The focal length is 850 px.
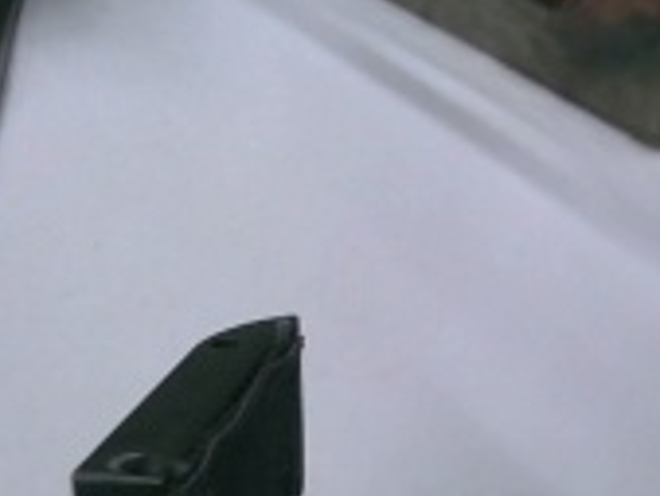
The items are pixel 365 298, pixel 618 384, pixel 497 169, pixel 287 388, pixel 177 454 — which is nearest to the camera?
pixel 177 454

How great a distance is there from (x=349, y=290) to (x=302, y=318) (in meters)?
0.01

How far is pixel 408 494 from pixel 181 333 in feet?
0.25

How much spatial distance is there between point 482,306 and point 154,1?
0.651 feet

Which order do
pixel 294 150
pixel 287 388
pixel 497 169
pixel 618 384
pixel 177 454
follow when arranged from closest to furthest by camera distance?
pixel 177 454
pixel 287 388
pixel 618 384
pixel 497 169
pixel 294 150

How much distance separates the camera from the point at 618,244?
20.6cm

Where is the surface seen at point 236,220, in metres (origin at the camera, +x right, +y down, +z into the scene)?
(-0.025, -0.007, 0.245)

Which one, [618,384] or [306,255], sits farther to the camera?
[306,255]

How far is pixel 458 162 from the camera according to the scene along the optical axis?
0.24m

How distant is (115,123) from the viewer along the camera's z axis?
29.1 centimetres

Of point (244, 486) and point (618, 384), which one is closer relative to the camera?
point (244, 486)

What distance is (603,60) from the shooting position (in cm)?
22.4

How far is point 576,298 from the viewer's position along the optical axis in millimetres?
198

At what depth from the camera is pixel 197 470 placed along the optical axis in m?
0.07

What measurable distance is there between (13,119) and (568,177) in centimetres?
18.6

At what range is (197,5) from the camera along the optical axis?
33.1cm

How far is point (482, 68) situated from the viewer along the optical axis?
268 millimetres

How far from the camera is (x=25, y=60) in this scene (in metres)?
0.33

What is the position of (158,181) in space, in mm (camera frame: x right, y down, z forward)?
(-49, -19, 265)

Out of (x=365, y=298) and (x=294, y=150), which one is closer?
(x=365, y=298)

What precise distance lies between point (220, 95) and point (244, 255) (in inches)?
2.94

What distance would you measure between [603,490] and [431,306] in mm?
64

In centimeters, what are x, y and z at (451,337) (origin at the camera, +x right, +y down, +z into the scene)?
(2.9, 2.1, 19.9)
